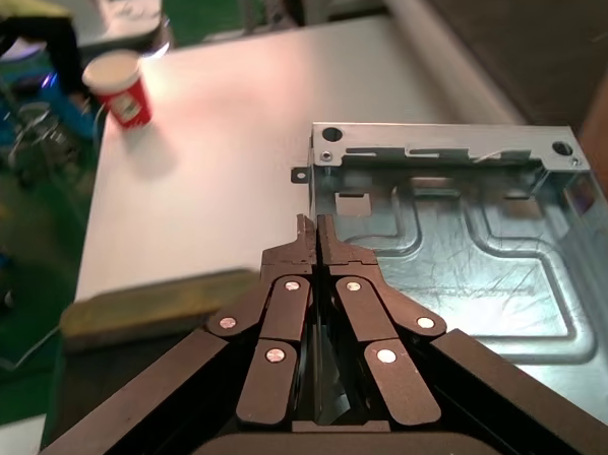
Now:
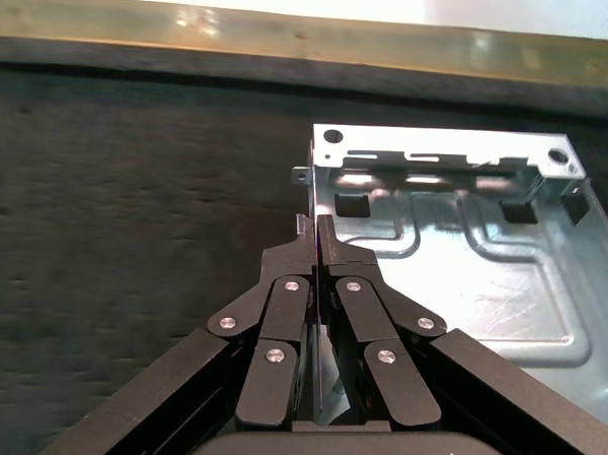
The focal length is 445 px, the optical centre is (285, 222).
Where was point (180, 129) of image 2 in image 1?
hidden
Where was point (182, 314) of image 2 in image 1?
out of view
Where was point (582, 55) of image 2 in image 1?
hidden
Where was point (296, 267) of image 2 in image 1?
on the gripper
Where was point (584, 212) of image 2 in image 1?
moved
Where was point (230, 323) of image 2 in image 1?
on the gripper
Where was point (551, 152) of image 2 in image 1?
moved
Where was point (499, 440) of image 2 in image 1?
on the gripper
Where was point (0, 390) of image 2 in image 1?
out of view
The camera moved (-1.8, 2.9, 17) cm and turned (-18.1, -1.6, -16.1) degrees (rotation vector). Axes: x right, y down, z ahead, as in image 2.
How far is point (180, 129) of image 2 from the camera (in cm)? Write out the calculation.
In image 1: hidden, so can't triangulate
Estimated depth: about 27.9 cm
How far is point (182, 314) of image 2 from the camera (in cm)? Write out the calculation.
In image 1: out of view, so can't triangulate
Estimated depth: about 23.0 cm
